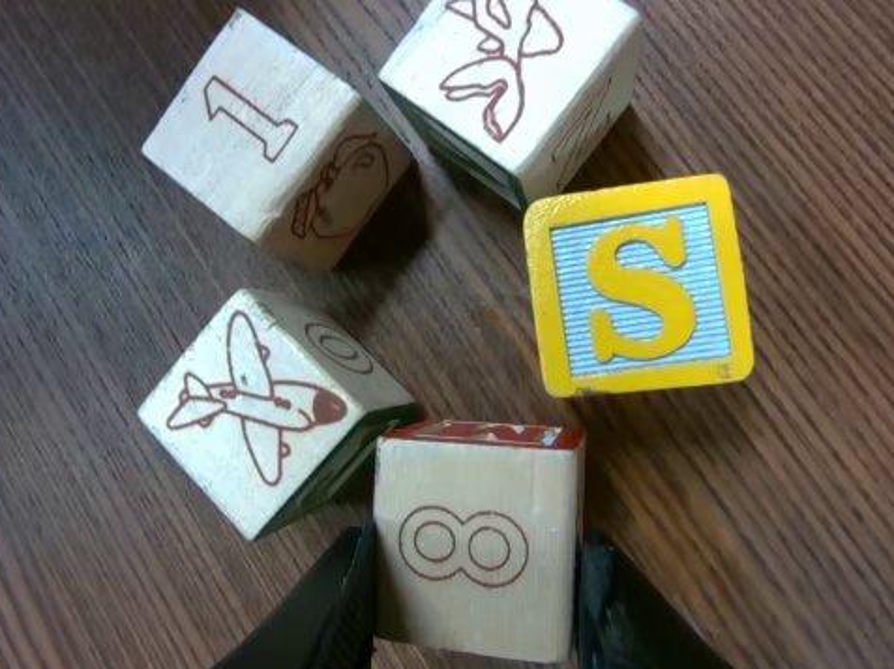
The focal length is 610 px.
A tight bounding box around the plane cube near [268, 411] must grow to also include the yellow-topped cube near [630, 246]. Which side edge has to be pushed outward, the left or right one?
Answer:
right
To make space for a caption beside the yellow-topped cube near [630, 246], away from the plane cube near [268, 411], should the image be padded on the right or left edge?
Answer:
right
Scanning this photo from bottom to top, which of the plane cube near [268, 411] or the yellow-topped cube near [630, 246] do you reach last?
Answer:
the yellow-topped cube
